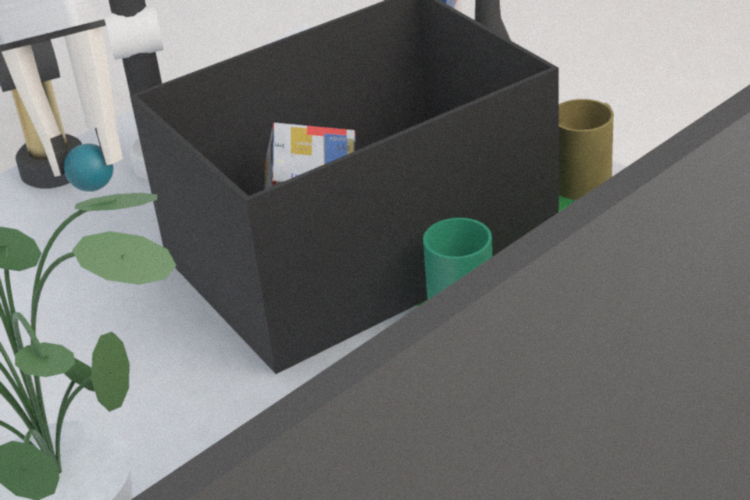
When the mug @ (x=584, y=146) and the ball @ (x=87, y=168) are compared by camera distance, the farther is the mug.
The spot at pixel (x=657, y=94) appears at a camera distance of 10 ft.
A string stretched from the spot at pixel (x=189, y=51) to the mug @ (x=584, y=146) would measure 7 ft.
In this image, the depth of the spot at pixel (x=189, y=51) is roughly 12 ft.
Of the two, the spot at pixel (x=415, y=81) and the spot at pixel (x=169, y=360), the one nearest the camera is the spot at pixel (x=169, y=360).
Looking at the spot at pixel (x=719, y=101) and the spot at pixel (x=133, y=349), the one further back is the spot at pixel (x=719, y=101).
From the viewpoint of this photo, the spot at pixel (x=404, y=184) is 4 ft away.
